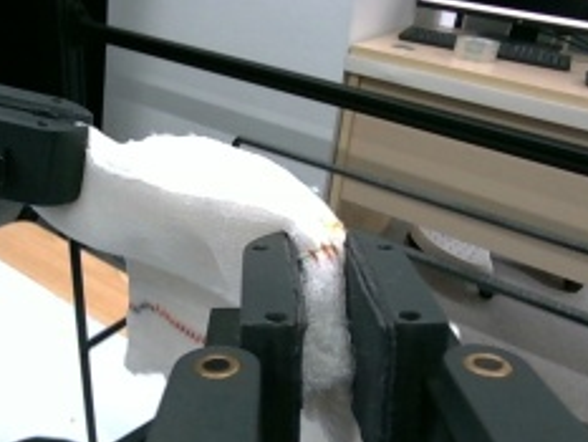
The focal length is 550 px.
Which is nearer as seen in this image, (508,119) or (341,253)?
(341,253)

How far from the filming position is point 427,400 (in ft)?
0.24

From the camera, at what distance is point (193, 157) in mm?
149

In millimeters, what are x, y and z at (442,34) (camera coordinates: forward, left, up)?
(1528, -403, 507)

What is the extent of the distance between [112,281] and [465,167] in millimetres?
999

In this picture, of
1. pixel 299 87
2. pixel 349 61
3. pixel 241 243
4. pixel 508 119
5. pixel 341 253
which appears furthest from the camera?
pixel 349 61

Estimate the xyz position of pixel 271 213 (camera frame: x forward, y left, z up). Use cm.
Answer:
(11.4, 0.5, 0.2)

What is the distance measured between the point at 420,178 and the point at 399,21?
0.49 meters

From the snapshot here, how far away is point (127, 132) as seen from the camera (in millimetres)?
1913

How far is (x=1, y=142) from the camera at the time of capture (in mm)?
138

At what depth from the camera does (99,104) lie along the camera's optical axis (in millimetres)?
1651

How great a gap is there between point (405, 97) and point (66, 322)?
1038mm

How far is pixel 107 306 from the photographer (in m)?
0.59

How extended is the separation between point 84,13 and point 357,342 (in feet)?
5.14

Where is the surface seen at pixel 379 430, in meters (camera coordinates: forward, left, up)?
(0.077, -0.012, -0.030)

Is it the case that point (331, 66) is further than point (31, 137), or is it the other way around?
point (331, 66)

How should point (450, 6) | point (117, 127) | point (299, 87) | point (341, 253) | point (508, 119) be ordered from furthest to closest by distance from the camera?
point (117, 127) → point (450, 6) → point (508, 119) → point (299, 87) → point (341, 253)

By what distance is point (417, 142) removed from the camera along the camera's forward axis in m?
1.42

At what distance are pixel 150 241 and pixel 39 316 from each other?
44.6 cm

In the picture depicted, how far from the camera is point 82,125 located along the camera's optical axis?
0.15 metres

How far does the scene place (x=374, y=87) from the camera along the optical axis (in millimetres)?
1386

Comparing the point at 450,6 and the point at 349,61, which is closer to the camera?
the point at 349,61

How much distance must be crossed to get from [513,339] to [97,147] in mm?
1656
